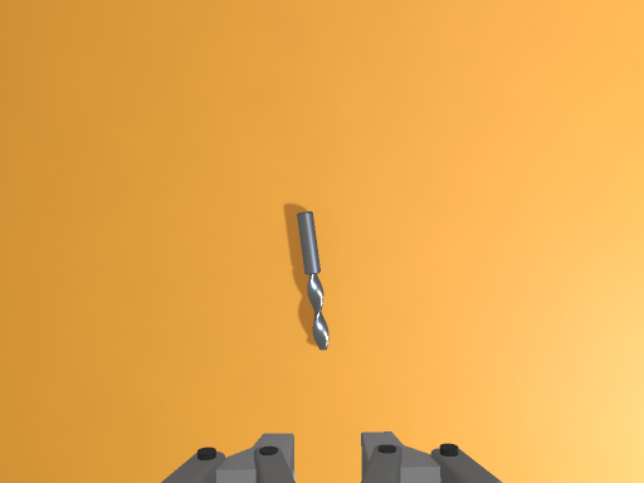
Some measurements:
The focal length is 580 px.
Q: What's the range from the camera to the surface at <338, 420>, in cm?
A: 46.5 cm
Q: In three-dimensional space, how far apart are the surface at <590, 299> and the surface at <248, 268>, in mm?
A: 273 mm
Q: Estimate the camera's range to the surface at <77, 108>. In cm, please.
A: 45.5 cm
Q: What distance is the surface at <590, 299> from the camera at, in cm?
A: 46.1 cm
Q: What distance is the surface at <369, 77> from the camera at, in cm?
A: 45.4 cm
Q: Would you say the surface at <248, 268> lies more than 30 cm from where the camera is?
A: yes
